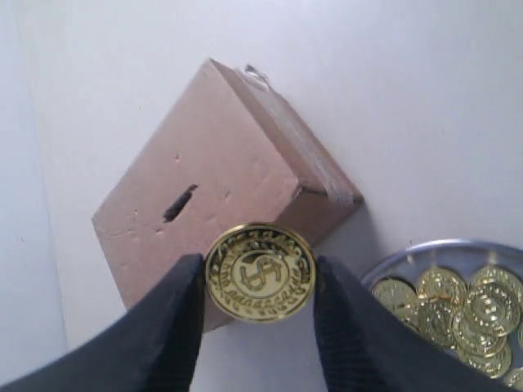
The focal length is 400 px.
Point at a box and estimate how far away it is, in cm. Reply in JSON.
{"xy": [231, 139], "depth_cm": 28.8}
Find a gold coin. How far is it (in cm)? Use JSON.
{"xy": [260, 269], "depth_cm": 12.3}
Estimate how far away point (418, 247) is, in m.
0.297
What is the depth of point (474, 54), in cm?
29.6
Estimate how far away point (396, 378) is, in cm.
6.2
